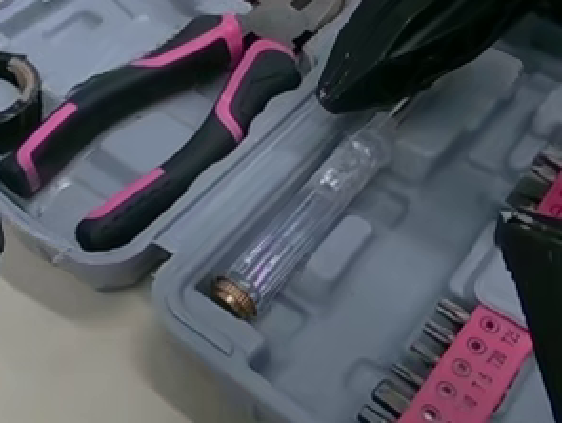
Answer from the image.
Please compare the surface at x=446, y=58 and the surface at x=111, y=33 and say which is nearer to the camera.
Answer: Pretty sure it's the surface at x=446, y=58.
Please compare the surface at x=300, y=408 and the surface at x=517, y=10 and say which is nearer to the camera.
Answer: Pretty sure it's the surface at x=300, y=408.
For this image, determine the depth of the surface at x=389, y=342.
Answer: 201 mm from the camera.
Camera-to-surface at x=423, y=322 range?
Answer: It's roughly 206 mm from the lens.
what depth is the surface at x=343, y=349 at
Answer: Depth: 197 mm.
